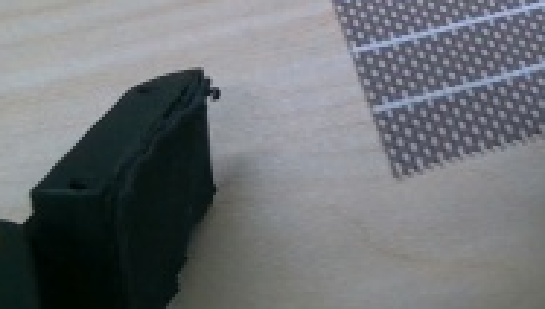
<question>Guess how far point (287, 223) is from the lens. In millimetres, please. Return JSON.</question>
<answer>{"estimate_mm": 108}</answer>
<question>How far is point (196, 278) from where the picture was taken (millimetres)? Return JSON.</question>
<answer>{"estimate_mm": 107}</answer>
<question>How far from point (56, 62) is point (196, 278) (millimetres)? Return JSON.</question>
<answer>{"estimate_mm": 50}</answer>
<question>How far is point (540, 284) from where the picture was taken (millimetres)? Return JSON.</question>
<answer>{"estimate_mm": 99}</answer>
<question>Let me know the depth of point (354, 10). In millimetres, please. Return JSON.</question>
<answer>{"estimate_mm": 120}</answer>
